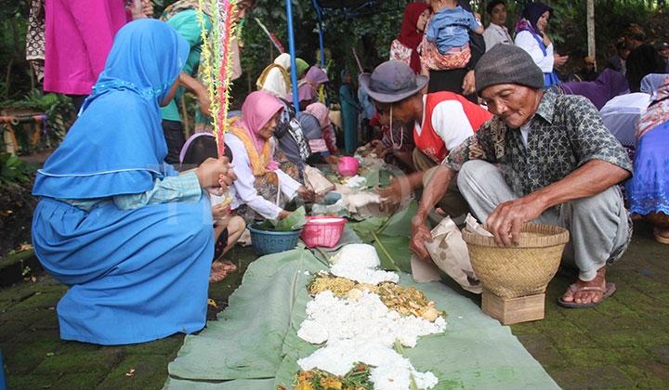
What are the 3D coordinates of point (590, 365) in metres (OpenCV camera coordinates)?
(1.00, 0.66, 2.25)

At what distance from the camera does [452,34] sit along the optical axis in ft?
17.4

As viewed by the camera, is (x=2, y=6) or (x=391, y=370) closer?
(x=391, y=370)

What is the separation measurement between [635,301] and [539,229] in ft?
2.14

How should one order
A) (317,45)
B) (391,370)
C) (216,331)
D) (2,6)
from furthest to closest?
(317,45) → (2,6) → (216,331) → (391,370)

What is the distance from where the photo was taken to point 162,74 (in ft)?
9.41

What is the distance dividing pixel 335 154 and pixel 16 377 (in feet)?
23.6

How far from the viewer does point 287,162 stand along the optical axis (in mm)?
5484

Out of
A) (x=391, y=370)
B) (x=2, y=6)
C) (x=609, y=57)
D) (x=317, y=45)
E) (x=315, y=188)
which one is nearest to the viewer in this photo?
(x=391, y=370)

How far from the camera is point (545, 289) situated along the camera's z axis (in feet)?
9.44

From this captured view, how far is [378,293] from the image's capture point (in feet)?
9.46

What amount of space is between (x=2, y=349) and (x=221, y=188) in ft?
4.05

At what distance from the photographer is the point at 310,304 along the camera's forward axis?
9.38ft

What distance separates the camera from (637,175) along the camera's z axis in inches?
154

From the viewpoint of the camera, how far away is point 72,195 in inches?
101

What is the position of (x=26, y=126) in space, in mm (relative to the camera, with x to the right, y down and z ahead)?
(-4567, -1013, 8570)

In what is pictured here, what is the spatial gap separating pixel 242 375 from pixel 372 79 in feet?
7.42

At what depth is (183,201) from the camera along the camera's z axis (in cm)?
275

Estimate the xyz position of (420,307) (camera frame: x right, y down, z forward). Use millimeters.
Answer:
(399, 525, 2686)

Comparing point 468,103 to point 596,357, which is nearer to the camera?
point 596,357

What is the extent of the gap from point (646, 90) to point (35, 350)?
205 inches

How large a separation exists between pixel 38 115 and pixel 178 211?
707cm
